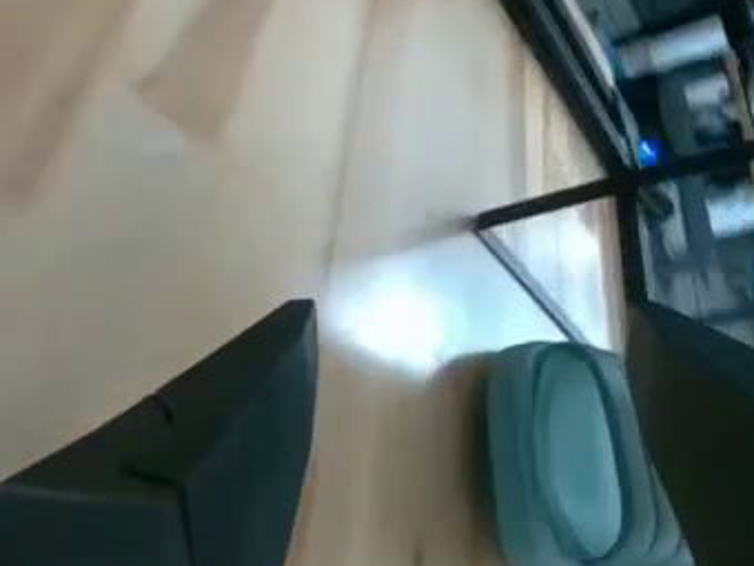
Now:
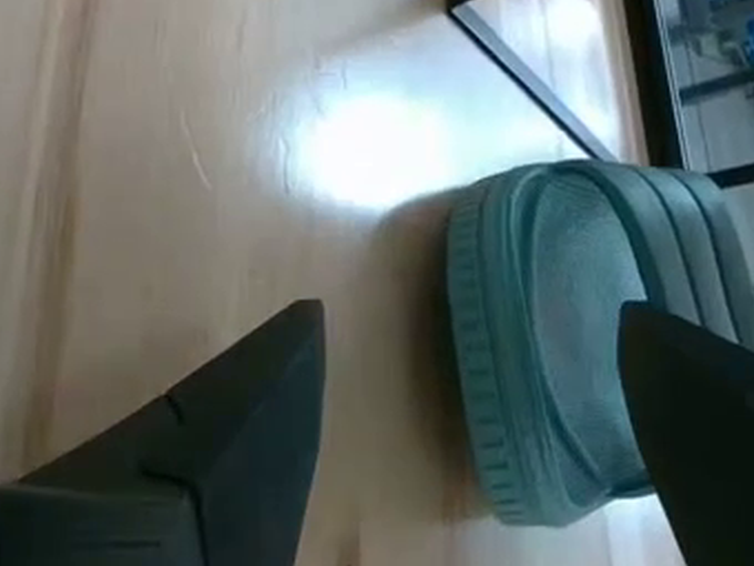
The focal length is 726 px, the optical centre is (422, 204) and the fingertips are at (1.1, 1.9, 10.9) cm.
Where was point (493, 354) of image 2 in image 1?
[517, 466]
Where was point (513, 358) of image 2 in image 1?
[528, 470]
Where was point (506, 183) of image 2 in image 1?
[524, 351]
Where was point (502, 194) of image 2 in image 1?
[521, 357]
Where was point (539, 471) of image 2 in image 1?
[540, 541]
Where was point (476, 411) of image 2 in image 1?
[503, 507]
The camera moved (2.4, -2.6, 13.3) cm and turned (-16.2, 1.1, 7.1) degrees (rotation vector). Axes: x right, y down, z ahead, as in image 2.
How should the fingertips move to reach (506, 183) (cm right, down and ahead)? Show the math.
In image 1: (524, 351)
Lens distortion: small
With the camera's turn undone = (524, 351) rotated by (16.2, -1.1, -7.1) degrees = (513, 131)
Parallax in y = 131 - 183 = -52 px
Pixels from centre = 131 - 204 = -73 px
Depth = (focal length · move down - pixels from centre · move ahead) / parallax = (726 · (-2.6) - (-73) · 13.3) / (-52) = (-1887.6 - (-970.9)) / (-52) = -916.7 / (-52) = 17.6 cm
Right of the camera = (x - centre x) · depth / focal length = (506 - 422) · 17.6 / 726 = 2.0 cm
Down from the camera = (y - centre y) · depth / focal length = (183 - 204) · 17.6 / 726 = -0.5 cm
Offset = (right, down, depth) - fingertips = (2.0, -0.5, 17.6) - (1.1, 1.9, 10.9) = (0.9, -2.4, 6.7) cm
Would the fingertips close on that exact spot? no
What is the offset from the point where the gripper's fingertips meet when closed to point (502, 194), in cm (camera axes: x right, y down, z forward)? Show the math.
In image 1: (521, 357)
Lens distortion: small
With the camera's turn undone = (521, 357) rotated by (16.2, -1.1, -7.1) degrees = (510, 138)
Parallax in y = 138 - 194 = -56 px
Pixels from centre = 138 - 204 = -66 px
Depth = (focal length · move down - pixels from centre · move ahead) / parallax = (726 · (-2.6) - (-66) · 13.3) / (-56) = (-1887.6 - (-877.8)) / (-56) = -1009.8 / (-56) = 18.0 cm
Right of the camera = (x - centre x) · depth / focal length = (502 - 422) · 18.0 / 726 = 2.0 cm
Down from the camera = (y - centre y) · depth / focal length = (194 - 204) · 18.0 / 726 = -0.2 cm
Offset = (right, down, depth) - fingertips = (2.0, -0.2, 18.0) - (1.1, 1.9, 10.9) = (0.9, -2.1, 7.1) cm
Would the fingertips close on that exact spot? no
